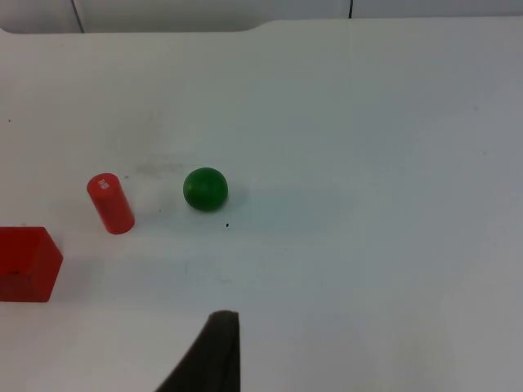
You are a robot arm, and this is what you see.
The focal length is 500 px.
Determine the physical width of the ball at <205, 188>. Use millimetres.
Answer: Best guess: 42 millimetres.
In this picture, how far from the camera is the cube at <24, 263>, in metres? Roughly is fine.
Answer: Looks like 0.41 metres.
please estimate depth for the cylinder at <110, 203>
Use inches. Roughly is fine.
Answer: 18 inches, roughly.
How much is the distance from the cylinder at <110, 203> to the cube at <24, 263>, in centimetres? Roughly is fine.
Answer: I get 9 centimetres.
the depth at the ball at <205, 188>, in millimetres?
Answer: Its depth is about 474 millimetres.
